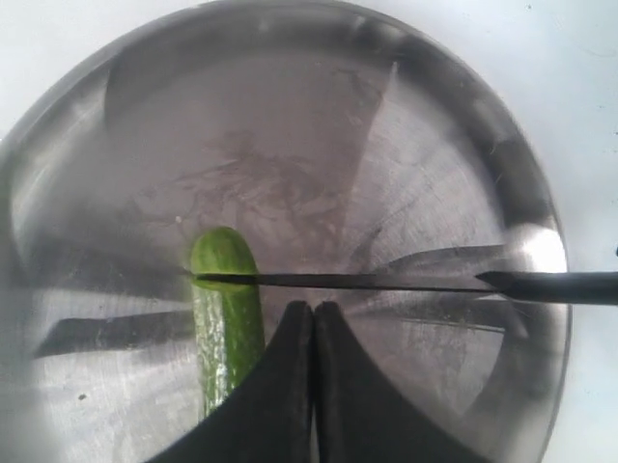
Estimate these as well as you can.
Next: the surface at (118,105) or the surface at (405,342), which is closer to the camera? Return JSON.
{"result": "surface at (118,105)"}
Check whether the surface at (107,326) lies at a greater depth than the surface at (579,117). Return JSON.
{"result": false}
Say the depth of the surface at (310,350). In cm, please. Return JSON.
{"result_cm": 9.1}
Please tell me the depth of the surface at (402,344) as seen from the camera. In cm, please. Return JSON.
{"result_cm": 21.9}
Estimate the real-world distance between the surface at (107,326) and the surface at (34,448). In cm, please. Return JSON.
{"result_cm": 4.3}
what depth is the surface at (34,448) at
In cm, please. Return JSON.
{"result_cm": 15.6}
distance from the surface at (310,350) to the surface at (402,344) (cm)? Return JSON.
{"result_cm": 13.9}
